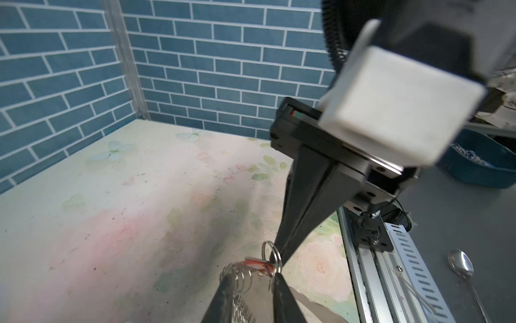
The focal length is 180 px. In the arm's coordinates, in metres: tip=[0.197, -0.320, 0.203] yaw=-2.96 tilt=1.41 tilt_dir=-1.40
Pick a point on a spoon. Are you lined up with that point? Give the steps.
Spoon: pixel (459, 261)
Where the gripper would land if lowered vertically: below the image
Gap right in the image ≈ 0.375 m
Gap up in the image ≈ 0.121 m
Image right, in the arm's axes = (cos(yaw), sin(yaw)) = (cos(-2.96), sin(-2.96)) = (-0.984, -0.181)
Image up, in the arm's axes = (-sin(yaw), cos(yaw)) = (0.181, -0.984)
Move = gap right × image right + gap up × image up = 0.375 × (-0.984, -0.181) + 0.121 × (0.181, -0.984) = (-0.347, -0.187) m
New position = tip + move = (0.197, -0.320) + (-0.347, -0.187) = (-0.150, -0.507) m
Distance to move = √((-0.347)² + (-0.187)²) = 0.394 m
Lined up (within 0.02 m)? 0.394 ≥ 0.02, so no
